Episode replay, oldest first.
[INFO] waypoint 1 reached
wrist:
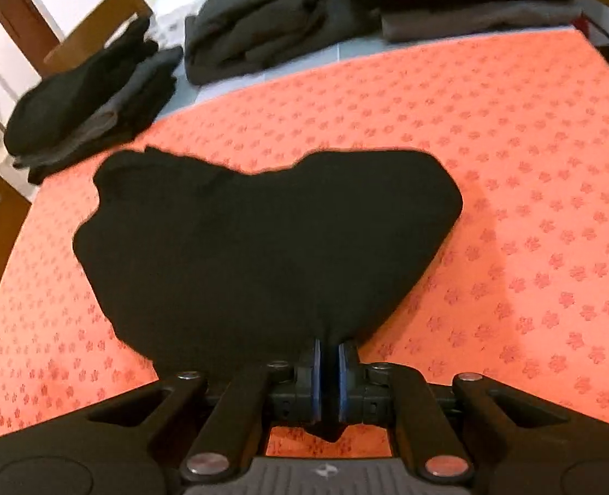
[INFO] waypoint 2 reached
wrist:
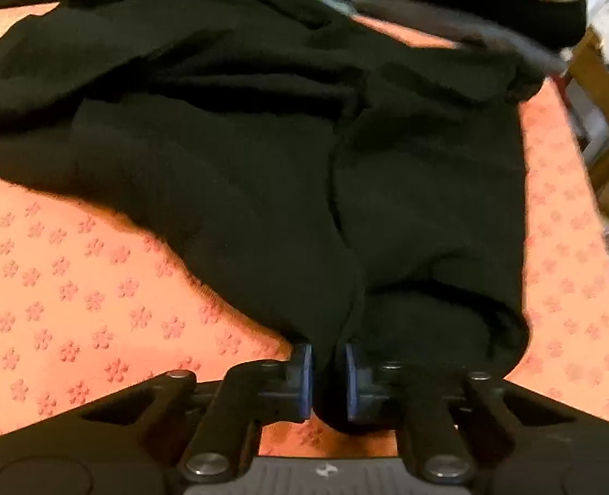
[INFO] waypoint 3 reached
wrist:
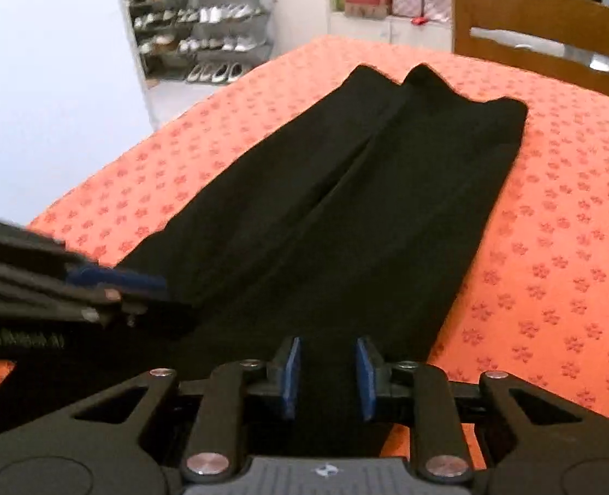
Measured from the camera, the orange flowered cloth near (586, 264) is 24.0 cm away.
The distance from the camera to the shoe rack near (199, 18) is 229.9 cm.
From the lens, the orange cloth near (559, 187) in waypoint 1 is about 26.4 cm away.
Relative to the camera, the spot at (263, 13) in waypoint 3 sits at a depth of 218.1 cm.
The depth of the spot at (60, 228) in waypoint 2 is 20.0 cm.
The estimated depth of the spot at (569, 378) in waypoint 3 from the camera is 18.5 cm.
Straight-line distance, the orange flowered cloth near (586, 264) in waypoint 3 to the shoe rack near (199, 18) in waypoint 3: 270.6 cm.
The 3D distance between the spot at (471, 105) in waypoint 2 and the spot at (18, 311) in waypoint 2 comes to 31.3 cm.
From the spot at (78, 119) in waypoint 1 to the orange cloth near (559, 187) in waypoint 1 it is 56.8 cm.
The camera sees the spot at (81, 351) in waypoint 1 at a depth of 33.5 cm.
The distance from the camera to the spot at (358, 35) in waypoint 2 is 30.8 cm.
